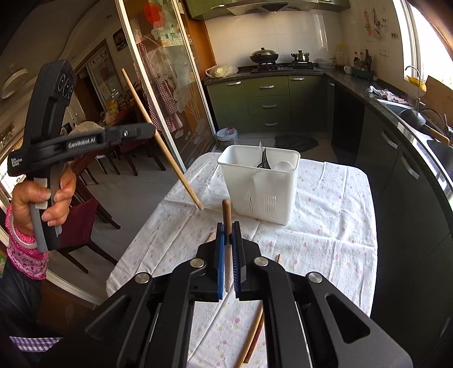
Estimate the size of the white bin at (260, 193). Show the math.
Actual size ~ 13.7 cm
Edges: (224, 180), (296, 188)
Apparent size = sqrt((296 - 224)**2 + (188 - 180)**2) = 72 px
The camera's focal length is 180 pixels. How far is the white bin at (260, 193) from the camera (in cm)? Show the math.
Distance from the camera = focal length * actual size / apparent size = 180 * 13.7 / 72 = 34.2 cm
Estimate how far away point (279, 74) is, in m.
1.41
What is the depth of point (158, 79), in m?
1.05
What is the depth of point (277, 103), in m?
1.66
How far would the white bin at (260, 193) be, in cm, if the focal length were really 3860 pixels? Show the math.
Distance from the camera = focal length * actual size / apparent size = 3860 * 13.7 / 72 = 734.5 cm
